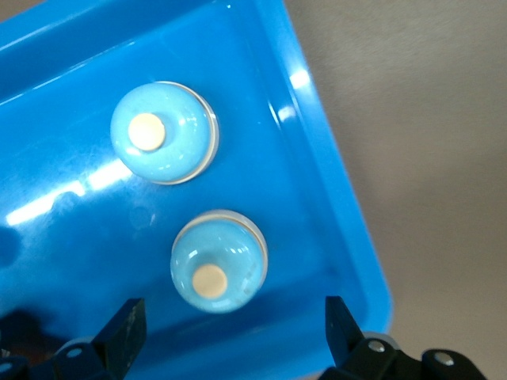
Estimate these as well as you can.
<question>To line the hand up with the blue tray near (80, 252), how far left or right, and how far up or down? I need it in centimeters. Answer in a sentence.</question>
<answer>Aligning the claw with the blue tray near (80, 252) in the gripper frame takes 11.5 cm left and 0.9 cm up.</answer>
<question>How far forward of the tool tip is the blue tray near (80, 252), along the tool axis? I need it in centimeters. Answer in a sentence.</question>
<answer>The forward offset of the blue tray near (80, 252) from the gripper's fingertips along the gripper's pointing direction is 5.8 cm.</answer>
